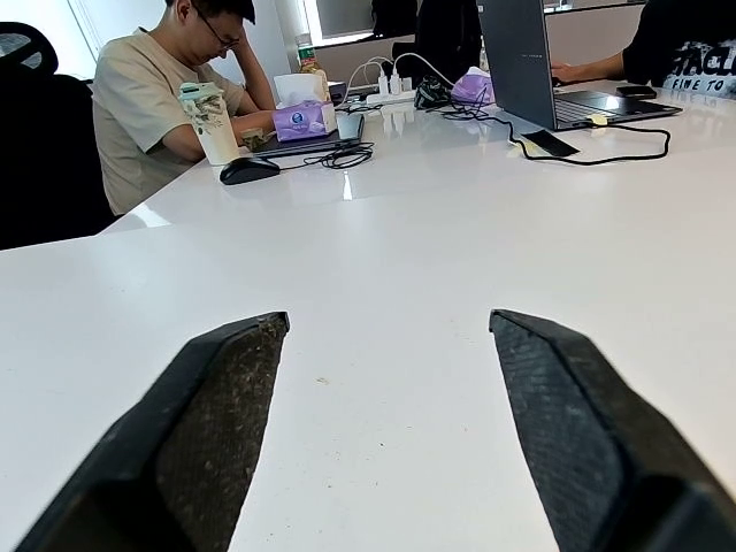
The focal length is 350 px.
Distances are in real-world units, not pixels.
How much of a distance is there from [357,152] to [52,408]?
0.656m

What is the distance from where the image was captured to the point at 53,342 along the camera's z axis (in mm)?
312

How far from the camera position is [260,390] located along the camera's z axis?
0.272 feet

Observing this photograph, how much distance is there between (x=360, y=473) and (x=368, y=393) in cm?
5.1

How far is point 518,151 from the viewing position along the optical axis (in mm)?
605

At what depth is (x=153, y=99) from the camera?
83.0cm

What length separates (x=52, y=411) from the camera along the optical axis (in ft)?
0.798

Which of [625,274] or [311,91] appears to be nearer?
[625,274]

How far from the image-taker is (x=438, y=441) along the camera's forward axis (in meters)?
0.191

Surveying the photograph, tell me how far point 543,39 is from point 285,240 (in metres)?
0.538

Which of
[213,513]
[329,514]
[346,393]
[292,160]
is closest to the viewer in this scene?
[213,513]

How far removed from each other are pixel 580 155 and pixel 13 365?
723mm

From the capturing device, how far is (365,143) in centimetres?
81.4

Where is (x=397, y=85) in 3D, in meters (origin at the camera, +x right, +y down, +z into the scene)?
(0.061, -0.683, 1.122)

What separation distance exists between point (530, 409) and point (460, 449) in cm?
12.4

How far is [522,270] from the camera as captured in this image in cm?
31.6

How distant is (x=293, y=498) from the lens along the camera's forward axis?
0.576 feet

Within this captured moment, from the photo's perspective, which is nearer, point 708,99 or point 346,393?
point 346,393

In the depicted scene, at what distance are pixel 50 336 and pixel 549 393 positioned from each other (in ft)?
1.378

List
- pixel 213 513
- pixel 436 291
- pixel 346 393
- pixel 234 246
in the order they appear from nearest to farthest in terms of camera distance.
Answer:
pixel 213 513
pixel 346 393
pixel 436 291
pixel 234 246

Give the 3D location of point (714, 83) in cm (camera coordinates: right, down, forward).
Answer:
(73.1, -46.7, 73.7)

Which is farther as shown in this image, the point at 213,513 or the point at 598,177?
the point at 598,177

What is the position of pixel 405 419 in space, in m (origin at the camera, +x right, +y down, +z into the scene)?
(0.016, 0.071, 0.205)
